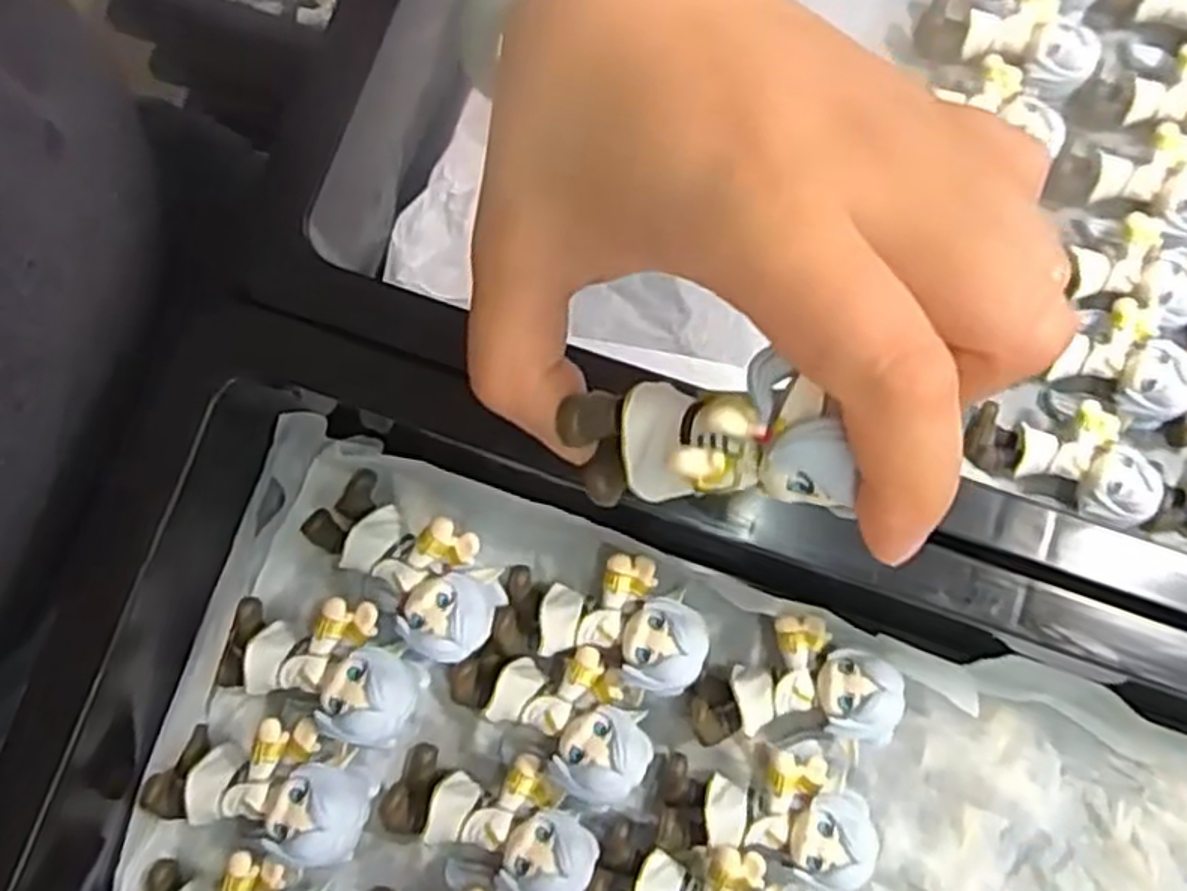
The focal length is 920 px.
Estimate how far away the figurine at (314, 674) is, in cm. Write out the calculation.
Edge pixels: (223, 676), (421, 676)
Actual size ≈ 5.9 cm
Size in pixels = 421 - 223 = 198 px
Depth = focal length · actual size / size in pixels = 920 · 5.9 / 198 = 27.4 cm
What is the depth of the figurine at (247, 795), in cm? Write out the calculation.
Edge pixels: (153, 777), (355, 848)
Actual size ≈ 6.2 cm
Size in pixels = √((355 - 153)² + (848 - 777)²) = 214 px
Depth = focal length · actual size / size in pixels = 920 · 6.2 / 214 = 26.7 cm
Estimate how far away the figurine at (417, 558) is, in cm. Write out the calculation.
Edge pixels: (345, 484), (484, 644)
Actual size ≈ 6.4 cm
Size in pixels = √((484 - 345)² + (644 - 484)²) = 212 px
Depth = focal length · actual size / size in pixels = 920 · 6.4 / 212 = 27.8 cm
